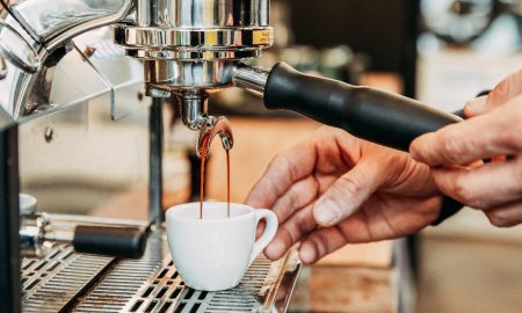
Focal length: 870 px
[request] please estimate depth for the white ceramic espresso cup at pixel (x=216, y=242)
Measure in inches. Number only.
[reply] 25.4
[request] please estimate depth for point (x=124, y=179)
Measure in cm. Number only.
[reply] 75.9
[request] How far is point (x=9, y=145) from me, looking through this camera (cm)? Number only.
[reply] 53.2
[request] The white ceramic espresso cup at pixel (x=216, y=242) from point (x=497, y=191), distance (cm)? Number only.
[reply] 20.4
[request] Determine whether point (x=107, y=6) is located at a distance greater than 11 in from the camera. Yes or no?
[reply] yes
